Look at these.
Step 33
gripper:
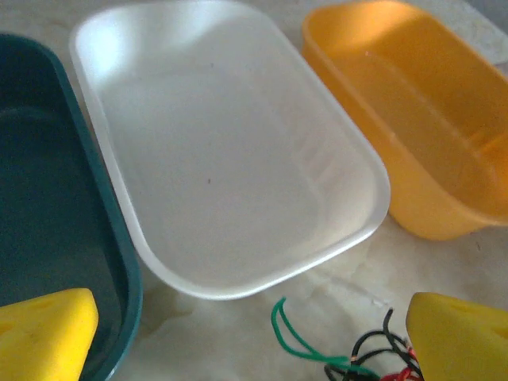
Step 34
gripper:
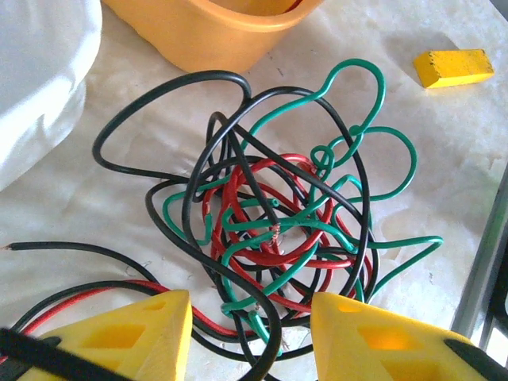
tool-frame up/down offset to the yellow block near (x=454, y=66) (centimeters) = 5 up
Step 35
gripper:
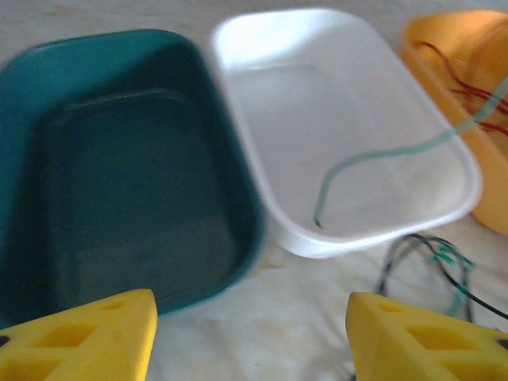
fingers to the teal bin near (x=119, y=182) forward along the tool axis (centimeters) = 17
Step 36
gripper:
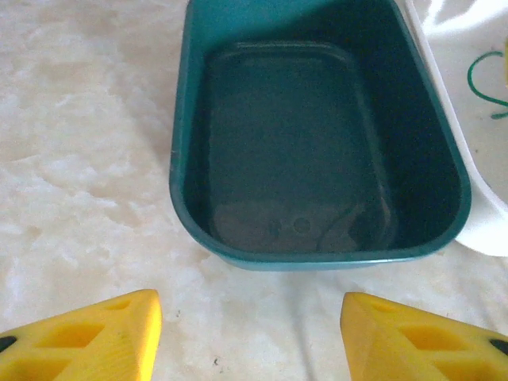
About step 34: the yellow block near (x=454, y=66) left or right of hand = right
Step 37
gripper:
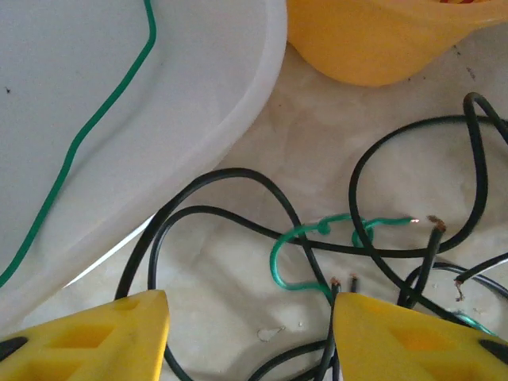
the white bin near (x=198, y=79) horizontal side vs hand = left
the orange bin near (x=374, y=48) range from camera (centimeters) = 11
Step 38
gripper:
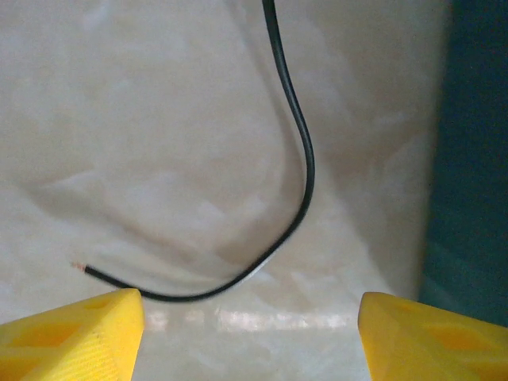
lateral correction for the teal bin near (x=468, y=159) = right
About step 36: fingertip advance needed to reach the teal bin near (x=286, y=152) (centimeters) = 17
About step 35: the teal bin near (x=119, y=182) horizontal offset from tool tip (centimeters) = 11 to the left
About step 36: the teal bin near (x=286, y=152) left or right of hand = right
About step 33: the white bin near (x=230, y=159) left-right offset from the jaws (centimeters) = 2 to the left
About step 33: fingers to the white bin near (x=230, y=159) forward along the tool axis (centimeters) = 18
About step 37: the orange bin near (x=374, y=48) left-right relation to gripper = right
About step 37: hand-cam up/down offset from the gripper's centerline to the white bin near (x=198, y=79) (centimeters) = 6 up
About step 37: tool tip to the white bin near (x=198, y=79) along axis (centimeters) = 8
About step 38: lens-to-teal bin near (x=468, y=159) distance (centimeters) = 11
